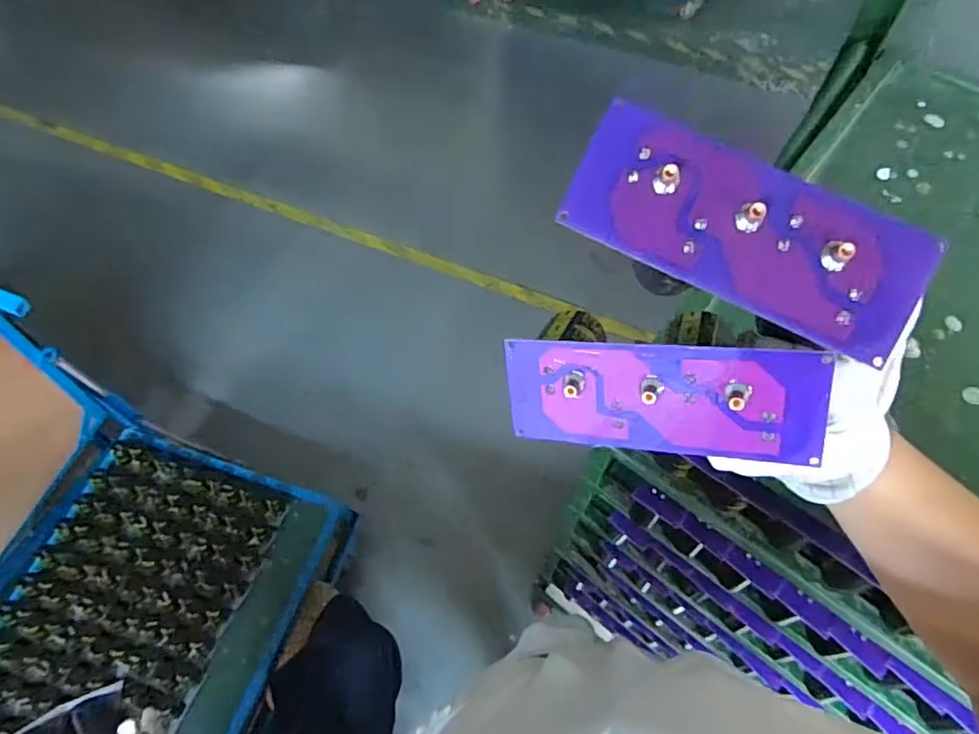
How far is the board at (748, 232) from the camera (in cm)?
23.0
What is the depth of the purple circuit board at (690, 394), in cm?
26.8
